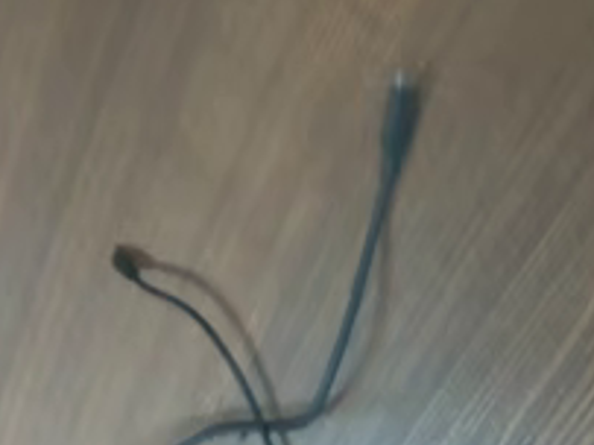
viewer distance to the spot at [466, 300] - 347 millimeters
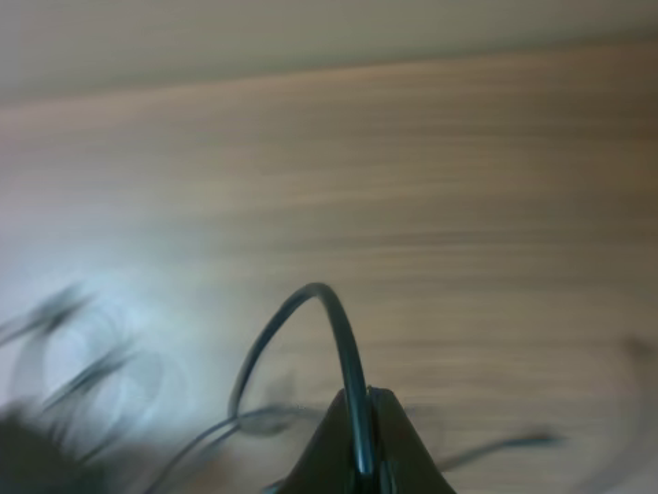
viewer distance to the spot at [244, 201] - 491 millimeters
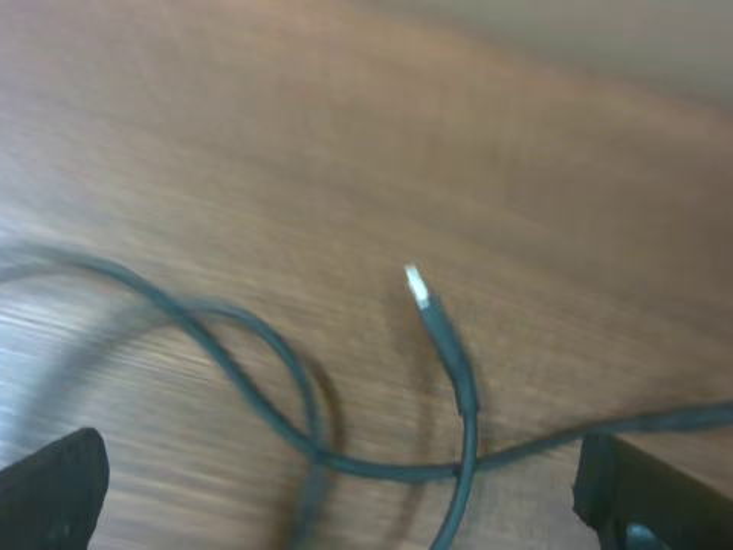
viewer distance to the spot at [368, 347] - 179 millimeters
